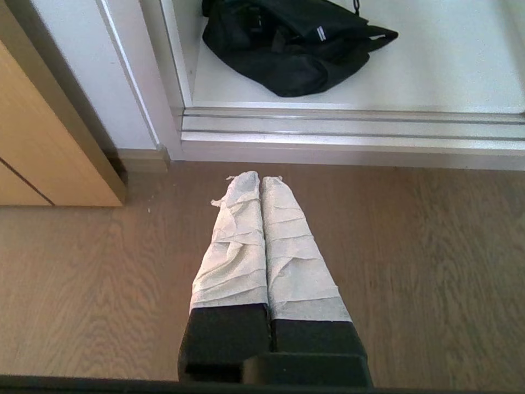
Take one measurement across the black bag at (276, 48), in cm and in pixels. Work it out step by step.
Physical size: about 39.0 cm
Opposite edges: (210, 48), (378, 48)
Size in pixels = 378 - 210 = 168 px
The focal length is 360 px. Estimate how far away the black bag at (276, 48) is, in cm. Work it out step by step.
Distance from the camera = focal length * physical size / size in pixels = 360 * 39.0 / 168 = 83.6 cm
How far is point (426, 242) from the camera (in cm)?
72.5
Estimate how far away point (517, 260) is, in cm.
70.2
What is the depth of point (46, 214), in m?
0.80
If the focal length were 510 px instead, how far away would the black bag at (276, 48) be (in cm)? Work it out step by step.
Distance from the camera = focal length * physical size / size in pixels = 510 * 39.0 / 168 = 118.4 cm
